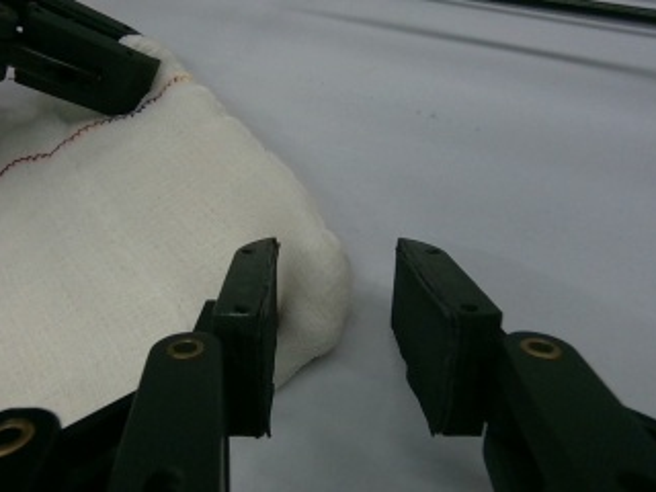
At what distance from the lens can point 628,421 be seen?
0.055 metres

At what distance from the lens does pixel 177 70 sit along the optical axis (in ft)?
0.516

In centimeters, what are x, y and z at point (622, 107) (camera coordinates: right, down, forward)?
(9.2, -4.3, 14.5)

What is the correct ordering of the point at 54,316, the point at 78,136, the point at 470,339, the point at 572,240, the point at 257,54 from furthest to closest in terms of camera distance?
the point at 257,54, the point at 78,136, the point at 572,240, the point at 54,316, the point at 470,339

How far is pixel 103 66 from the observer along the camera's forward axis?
0.143 m

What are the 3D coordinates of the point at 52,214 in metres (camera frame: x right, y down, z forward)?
(-0.078, -0.009, 0.120)

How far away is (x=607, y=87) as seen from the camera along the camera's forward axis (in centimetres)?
14.9

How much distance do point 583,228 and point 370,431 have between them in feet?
0.260

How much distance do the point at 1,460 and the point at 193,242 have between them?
0.062 m

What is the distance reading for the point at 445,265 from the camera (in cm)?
8.6

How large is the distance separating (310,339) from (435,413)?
0.100 ft

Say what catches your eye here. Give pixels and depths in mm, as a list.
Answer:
- cloth [68,236]: 113 mm

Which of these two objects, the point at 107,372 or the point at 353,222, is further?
the point at 353,222

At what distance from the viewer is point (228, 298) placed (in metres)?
0.071

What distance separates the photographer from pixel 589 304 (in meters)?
0.115

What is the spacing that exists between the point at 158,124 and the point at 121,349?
0.080 meters

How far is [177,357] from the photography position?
61 mm

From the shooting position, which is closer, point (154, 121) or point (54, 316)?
point (54, 316)
